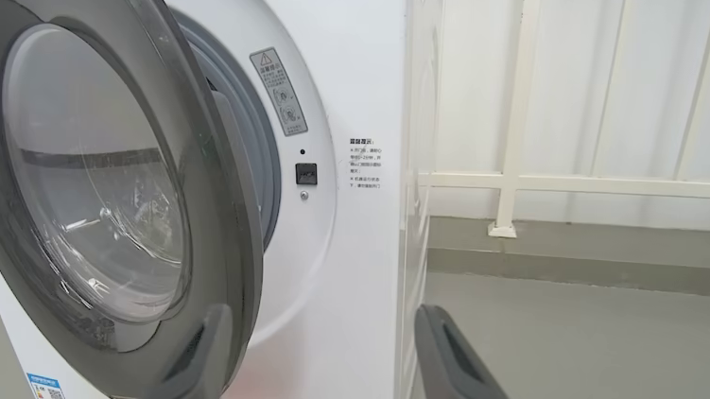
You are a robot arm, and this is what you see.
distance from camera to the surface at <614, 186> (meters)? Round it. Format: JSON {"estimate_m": 1.3}
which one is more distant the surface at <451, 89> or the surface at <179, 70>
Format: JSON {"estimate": "surface at <451, 89>"}
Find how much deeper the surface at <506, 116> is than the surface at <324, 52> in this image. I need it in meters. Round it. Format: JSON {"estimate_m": 0.9}
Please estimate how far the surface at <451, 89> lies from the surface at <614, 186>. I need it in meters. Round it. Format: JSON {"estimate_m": 0.5}
